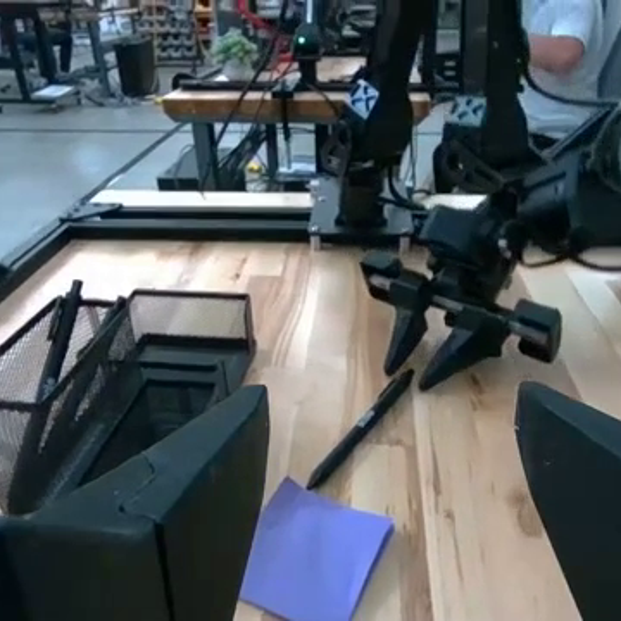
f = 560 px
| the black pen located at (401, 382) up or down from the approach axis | down |
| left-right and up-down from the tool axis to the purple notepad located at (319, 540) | left: 0.03 m and down: 0.18 m |
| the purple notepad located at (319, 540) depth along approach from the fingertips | 0.17 m |
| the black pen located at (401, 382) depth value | 0.45 m |
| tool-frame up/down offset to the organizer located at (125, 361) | down: 0.11 m |
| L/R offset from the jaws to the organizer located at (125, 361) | left: 0.17 m |
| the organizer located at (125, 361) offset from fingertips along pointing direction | 0.26 m |
